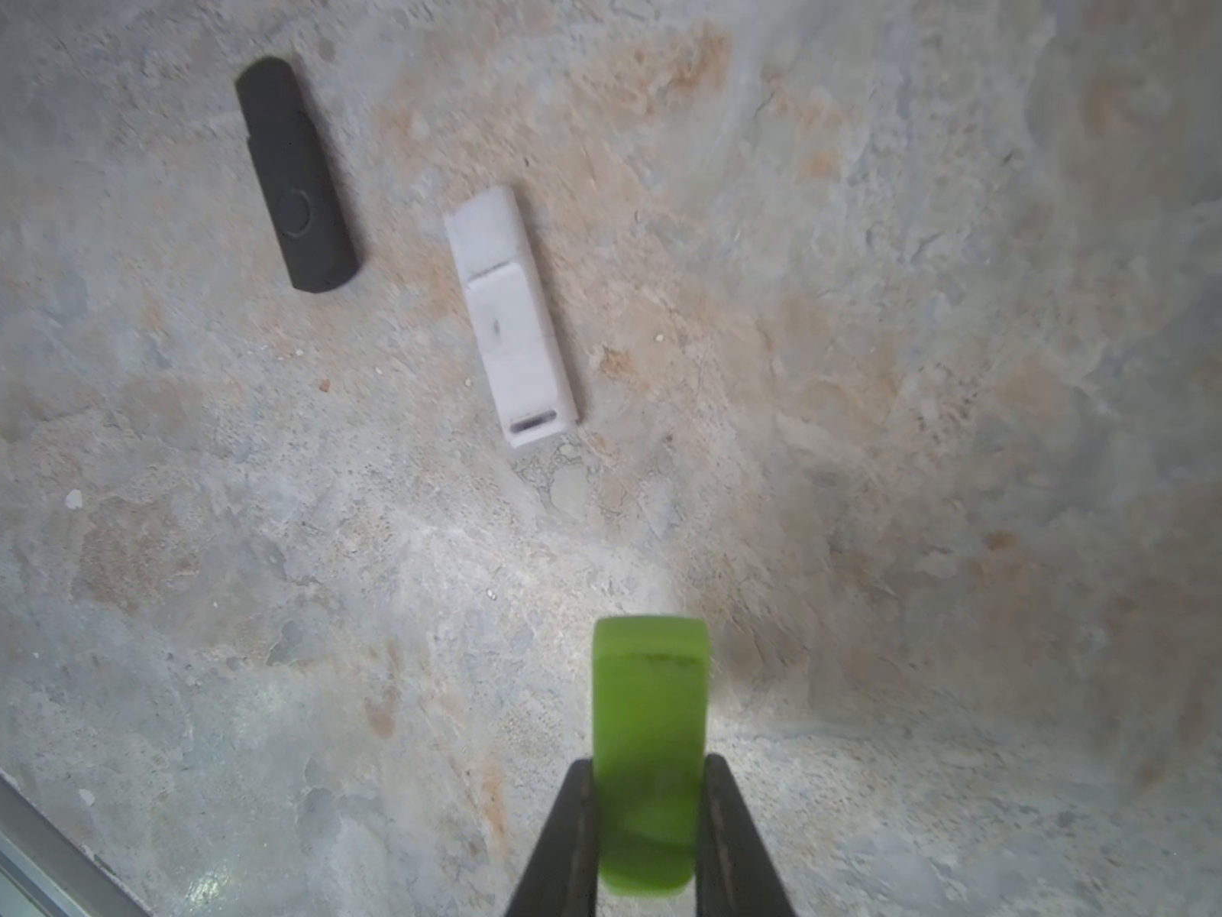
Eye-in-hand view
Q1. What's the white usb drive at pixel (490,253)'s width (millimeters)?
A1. 19 millimeters.

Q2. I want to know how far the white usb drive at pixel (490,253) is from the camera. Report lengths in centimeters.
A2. 12.3 centimeters.

